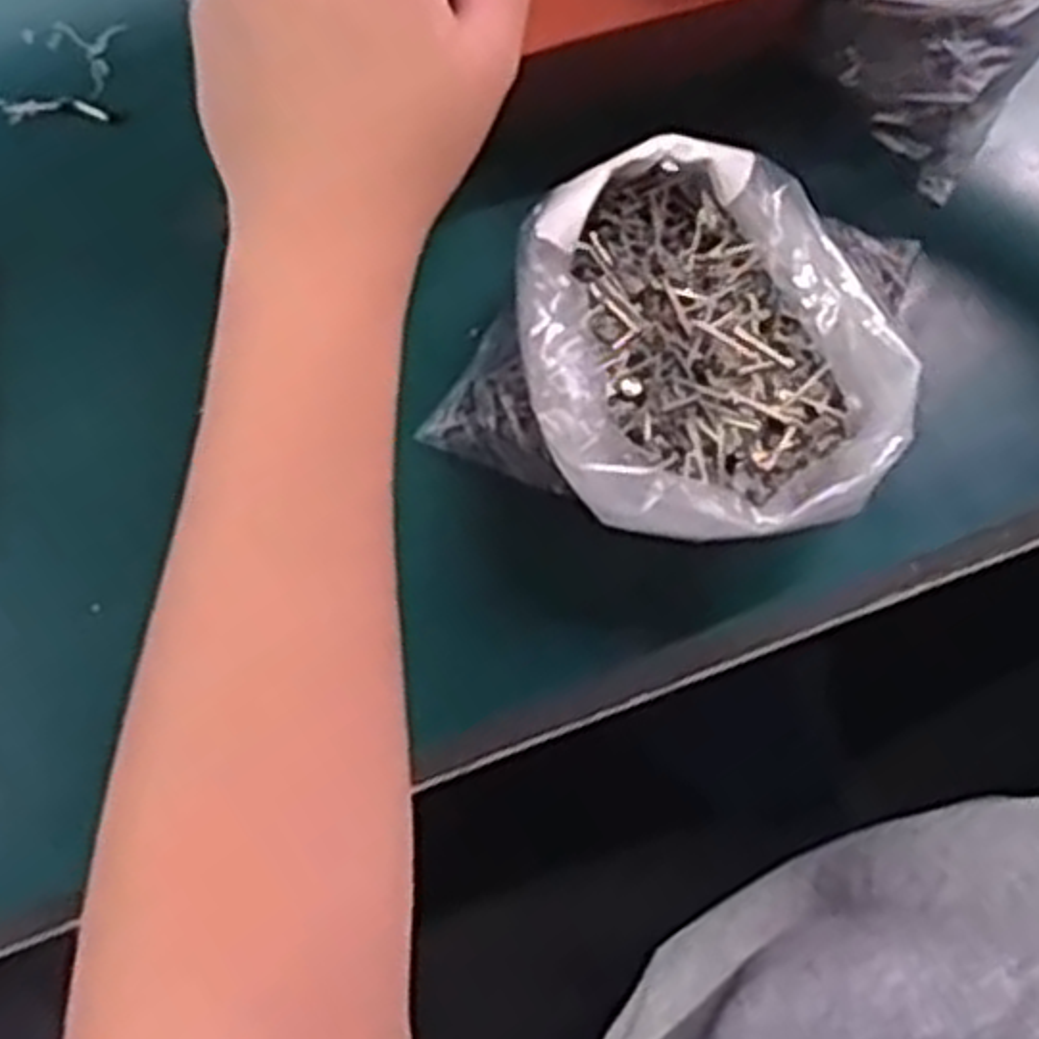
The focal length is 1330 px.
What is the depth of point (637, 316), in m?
0.355
